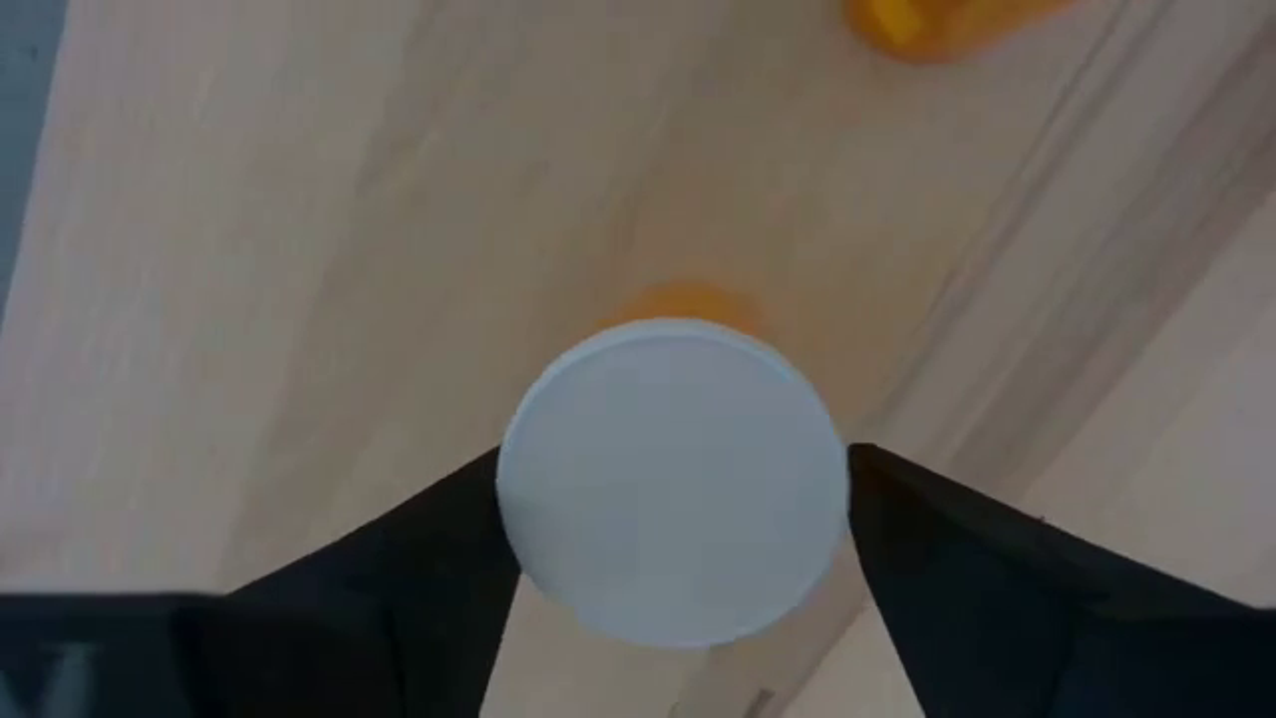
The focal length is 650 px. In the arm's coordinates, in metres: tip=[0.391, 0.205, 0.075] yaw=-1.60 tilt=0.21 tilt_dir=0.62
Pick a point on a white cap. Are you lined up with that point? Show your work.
White cap: at (674, 479)
Going straight down, the gripper lands at: (702, 478)
Gap right in the picture ≈ -0.002 m
Gap up in the picture ≈ 0.009 m
Picture right, in the arm's axes = (cos(yaw), sin(yaw)) = (cos(-1.60), sin(-1.60)) = (-0.029, -1.000)
Picture up, in the arm's axes = (-sin(yaw), cos(yaw)) = (1.000, -0.029)
Move = gap right × picture right + gap up × picture up = -0.002 × (-0.029, -1.000) + 0.009 × (1.000, -0.029) = (0.009, 0.002) m
New position = tip + move = (0.391, 0.205) + (0.009, 0.002) = (0.400, 0.207) m
Length of the move = √(0.009² + 0.002²) = 0.009 m
Lined up (within 0.02 m)? 0.009 < 0.02, so yes
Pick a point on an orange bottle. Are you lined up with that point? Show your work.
Orange bottle: at (928, 30)
Going straight down, the gripper lands at: (702, 478)
Gap right in the picture ≈ 0.040 m
Gap up in the picture ≈ 0.077 m
Picture right, in the arm's axes = (cos(yaw), sin(yaw)) = (cos(-1.60), sin(-1.60)) = (-0.029, -1.000)
Picture up, in the arm's axes = (-sin(yaw), cos(yaw)) = (1.000, -0.029)
Move = gap right × picture right + gap up × picture up = 0.040 × (-0.029, -1.000) + 0.077 × (1.000, -0.029) = (0.076, -0.042) m
New position = tip + move = (0.391, 0.205) + (0.076, -0.042) = (0.467, 0.163) m
Length of the move = √(0.076² + (-0.042)²) = 0.087 m
Lined up (within 0.02 m)? 0.087 ≥ 0.02, so no
